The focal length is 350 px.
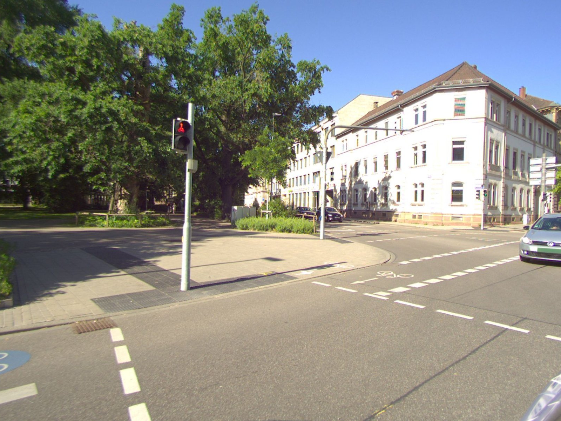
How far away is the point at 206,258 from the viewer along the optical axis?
964 cm

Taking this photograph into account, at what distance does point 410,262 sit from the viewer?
9921mm

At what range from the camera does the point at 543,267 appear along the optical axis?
30.1 feet

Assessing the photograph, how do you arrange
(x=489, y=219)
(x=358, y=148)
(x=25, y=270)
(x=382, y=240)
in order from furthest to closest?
(x=358, y=148), (x=489, y=219), (x=382, y=240), (x=25, y=270)

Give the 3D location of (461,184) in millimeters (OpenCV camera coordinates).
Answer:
(16191, -2223, 30996)

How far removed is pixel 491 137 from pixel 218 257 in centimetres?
3001

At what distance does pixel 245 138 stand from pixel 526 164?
3082cm

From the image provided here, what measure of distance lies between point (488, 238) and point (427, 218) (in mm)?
15839

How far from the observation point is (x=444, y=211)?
31268mm

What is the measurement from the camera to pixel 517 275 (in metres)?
7.99

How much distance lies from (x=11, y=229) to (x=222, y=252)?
38.0ft

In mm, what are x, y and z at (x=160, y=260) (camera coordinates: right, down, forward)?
(-3126, 1252, 9098)

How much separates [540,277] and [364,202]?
38.2m

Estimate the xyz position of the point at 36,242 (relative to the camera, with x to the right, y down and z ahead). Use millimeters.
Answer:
(-8058, 1009, 11570)

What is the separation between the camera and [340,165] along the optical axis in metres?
53.0

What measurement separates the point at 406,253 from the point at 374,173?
32927mm

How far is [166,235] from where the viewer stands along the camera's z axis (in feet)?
47.9

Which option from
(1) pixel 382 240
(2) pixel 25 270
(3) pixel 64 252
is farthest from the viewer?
(1) pixel 382 240

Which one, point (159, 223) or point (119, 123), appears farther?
point (159, 223)

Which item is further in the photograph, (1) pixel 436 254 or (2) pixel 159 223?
(2) pixel 159 223

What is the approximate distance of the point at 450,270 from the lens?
343 inches

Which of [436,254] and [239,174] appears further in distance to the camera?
[239,174]

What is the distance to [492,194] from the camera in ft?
105
